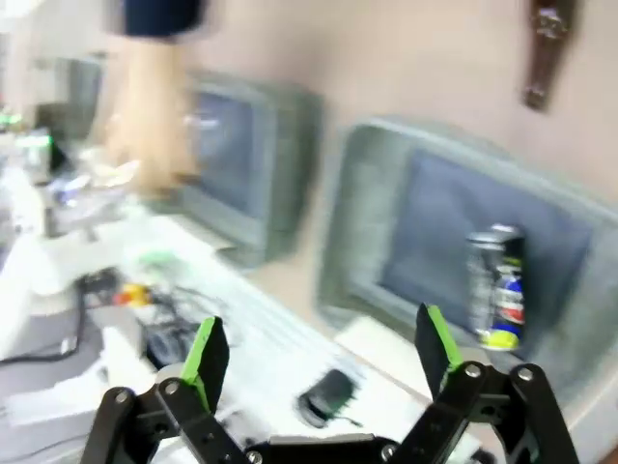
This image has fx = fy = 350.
**Question:** If I'm looking through this camera, how far away is the surface at (227, 230)?
A: 1081mm
B: 521mm
**Answer:** B

**Question:** If I'm looking through this camera, how far away is the surface at (461, 388)?
A: 140mm
B: 92mm
C: 322mm
D: 212mm
**Answer:** B

**Question:** If I'm looking through this camera, how far away is the surface at (360, 78)?
A: 261mm
B: 375mm
C: 538mm
D: 182mm
**Answer:** B

